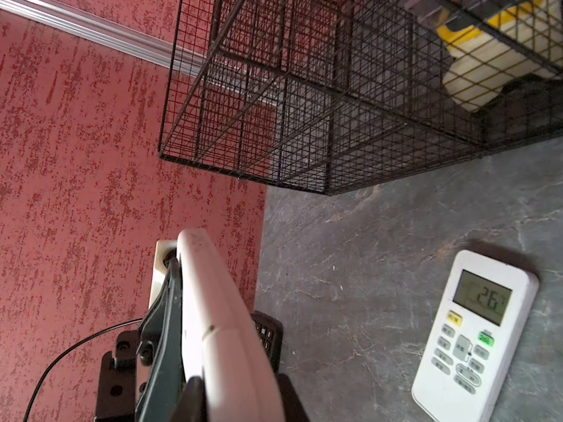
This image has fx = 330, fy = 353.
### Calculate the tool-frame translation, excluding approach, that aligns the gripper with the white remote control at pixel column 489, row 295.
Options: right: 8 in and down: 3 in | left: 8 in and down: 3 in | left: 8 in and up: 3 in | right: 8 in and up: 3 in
right: 8 in and down: 3 in

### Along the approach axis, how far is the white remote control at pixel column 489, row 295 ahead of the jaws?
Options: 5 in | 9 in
5 in

